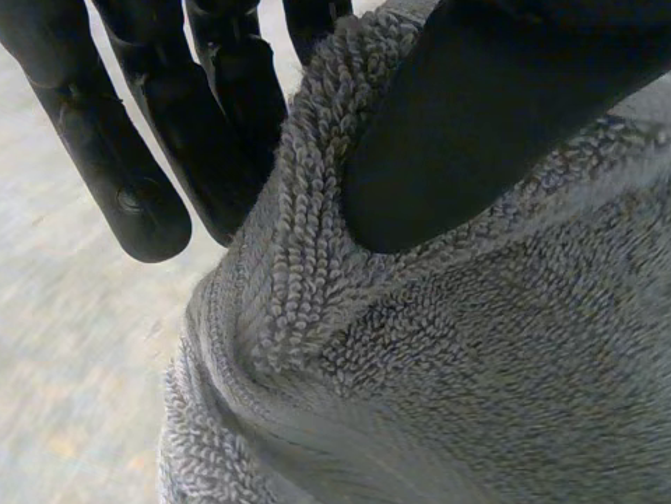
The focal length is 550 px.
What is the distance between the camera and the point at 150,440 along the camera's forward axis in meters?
0.616

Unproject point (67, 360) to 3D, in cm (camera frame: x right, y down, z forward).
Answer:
(-29.4, 11.9, 58.3)

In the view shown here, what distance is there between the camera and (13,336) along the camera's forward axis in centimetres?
56.0

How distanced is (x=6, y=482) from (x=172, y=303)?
252 mm

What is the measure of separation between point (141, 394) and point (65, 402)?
8.2 cm

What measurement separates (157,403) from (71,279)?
0.172m

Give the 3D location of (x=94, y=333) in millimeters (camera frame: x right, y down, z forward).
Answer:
(-271, 92, 598)

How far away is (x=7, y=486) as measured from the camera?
0.548 meters

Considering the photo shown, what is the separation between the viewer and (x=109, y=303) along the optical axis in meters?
0.607

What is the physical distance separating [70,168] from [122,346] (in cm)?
20.9

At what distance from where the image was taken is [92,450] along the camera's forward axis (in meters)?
0.588

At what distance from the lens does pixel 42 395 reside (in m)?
0.569

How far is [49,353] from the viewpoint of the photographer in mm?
575

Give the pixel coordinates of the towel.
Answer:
(481, 389)

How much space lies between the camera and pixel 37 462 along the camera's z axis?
0.562m
